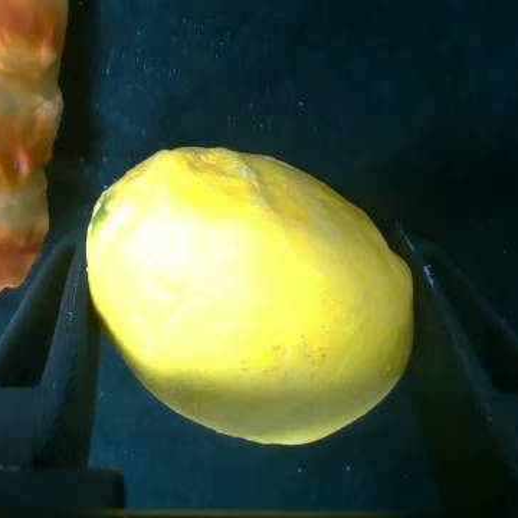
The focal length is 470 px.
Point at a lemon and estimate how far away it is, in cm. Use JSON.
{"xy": [251, 311], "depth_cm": 8.6}
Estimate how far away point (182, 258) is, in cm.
8.7
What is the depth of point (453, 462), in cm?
8.6
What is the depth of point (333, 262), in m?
0.09
